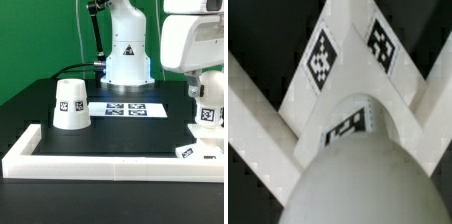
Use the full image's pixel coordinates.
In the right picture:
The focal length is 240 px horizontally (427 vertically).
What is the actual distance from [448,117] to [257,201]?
163 millimetres

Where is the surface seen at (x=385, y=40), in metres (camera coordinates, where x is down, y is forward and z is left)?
(-0.030, 0.183, -0.034)

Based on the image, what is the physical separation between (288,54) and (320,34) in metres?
0.030

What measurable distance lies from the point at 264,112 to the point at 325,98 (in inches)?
2.58

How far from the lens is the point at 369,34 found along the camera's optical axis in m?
0.178

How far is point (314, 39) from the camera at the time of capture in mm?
185

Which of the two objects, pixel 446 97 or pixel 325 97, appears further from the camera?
pixel 446 97

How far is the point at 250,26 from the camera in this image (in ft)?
0.627

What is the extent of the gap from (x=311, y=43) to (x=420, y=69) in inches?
3.56

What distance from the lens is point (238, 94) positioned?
169mm

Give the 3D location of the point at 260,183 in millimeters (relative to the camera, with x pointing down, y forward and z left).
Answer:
(35, 213, 69)

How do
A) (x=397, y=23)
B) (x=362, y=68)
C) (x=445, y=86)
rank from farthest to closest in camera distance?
(x=397, y=23) > (x=445, y=86) > (x=362, y=68)

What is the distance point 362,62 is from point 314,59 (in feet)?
0.192

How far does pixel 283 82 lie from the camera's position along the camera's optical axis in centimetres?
19.9

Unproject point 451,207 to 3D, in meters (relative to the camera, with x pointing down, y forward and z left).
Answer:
(0.050, 0.224, -0.104)

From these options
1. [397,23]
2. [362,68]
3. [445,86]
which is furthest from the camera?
[397,23]

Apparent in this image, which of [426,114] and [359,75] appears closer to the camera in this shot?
[359,75]

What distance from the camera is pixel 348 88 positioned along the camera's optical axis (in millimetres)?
139

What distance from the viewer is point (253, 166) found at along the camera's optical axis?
0.578 feet

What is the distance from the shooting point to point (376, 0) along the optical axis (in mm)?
191

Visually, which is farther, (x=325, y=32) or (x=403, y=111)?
(x=325, y=32)

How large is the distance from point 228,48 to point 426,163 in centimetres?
16.1

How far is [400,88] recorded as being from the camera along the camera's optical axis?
0.185 meters
